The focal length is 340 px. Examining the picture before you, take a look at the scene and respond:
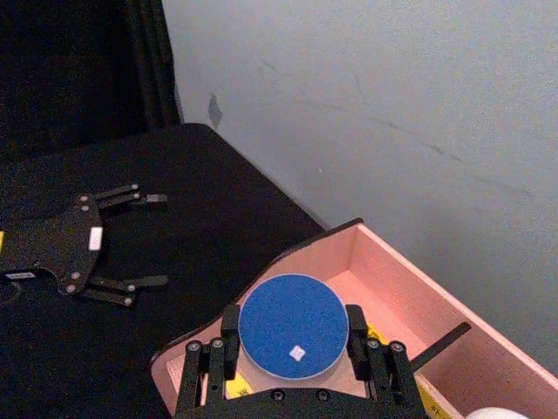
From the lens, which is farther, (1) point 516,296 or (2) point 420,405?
(1) point 516,296

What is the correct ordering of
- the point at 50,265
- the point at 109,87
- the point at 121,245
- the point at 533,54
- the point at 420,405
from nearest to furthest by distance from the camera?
the point at 420,405
the point at 533,54
the point at 50,265
the point at 121,245
the point at 109,87

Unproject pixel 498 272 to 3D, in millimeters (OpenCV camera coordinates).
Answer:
(192, 55, 294)

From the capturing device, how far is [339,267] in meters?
0.306

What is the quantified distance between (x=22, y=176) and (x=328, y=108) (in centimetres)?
55.0

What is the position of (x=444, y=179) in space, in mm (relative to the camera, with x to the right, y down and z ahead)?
(151, -27, 307)

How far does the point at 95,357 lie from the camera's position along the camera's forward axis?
13.17 inches

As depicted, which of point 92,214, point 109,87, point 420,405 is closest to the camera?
point 420,405

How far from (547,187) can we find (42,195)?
65.7 cm

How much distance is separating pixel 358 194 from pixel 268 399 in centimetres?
33.8

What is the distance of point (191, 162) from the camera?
25.06 inches

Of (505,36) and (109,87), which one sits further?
(109,87)

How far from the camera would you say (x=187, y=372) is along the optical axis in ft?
0.406

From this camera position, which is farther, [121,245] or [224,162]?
[224,162]

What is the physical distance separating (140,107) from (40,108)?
21.1 centimetres

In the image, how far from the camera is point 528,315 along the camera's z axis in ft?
0.929

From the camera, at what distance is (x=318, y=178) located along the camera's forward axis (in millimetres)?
476

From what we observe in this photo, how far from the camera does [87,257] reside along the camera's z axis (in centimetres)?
26.4

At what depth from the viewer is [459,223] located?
31.0 cm

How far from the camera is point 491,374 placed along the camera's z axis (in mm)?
214

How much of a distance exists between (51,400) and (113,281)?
143 mm

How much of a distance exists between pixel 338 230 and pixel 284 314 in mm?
140

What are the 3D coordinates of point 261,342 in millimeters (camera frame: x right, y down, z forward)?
(-6, 56, 143)
